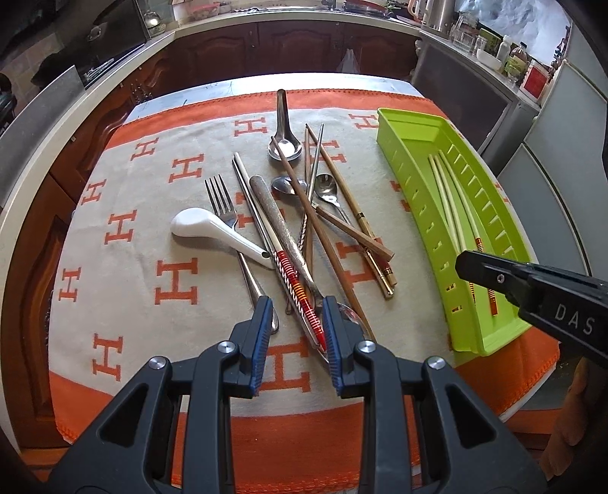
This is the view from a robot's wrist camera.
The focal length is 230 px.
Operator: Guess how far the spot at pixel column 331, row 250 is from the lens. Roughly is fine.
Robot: 19 centimeters
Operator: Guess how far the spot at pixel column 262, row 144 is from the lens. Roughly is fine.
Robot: 28 centimeters
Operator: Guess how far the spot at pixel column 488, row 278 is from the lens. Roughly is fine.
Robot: 10 centimeters
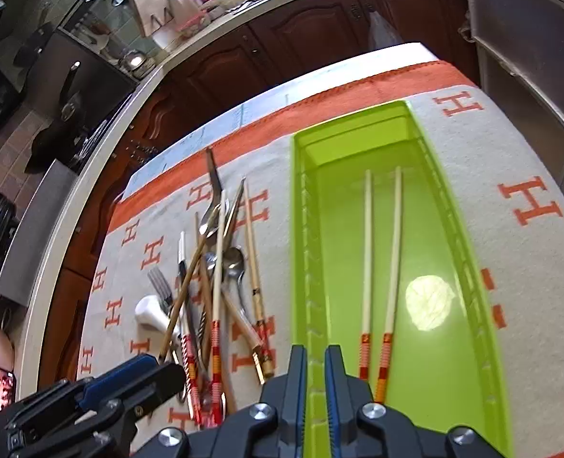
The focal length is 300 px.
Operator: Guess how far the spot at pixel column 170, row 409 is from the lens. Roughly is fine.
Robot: 24 centimeters
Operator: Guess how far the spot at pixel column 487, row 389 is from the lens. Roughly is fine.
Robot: 12 centimeters
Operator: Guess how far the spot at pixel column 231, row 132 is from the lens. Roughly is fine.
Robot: 46 centimeters
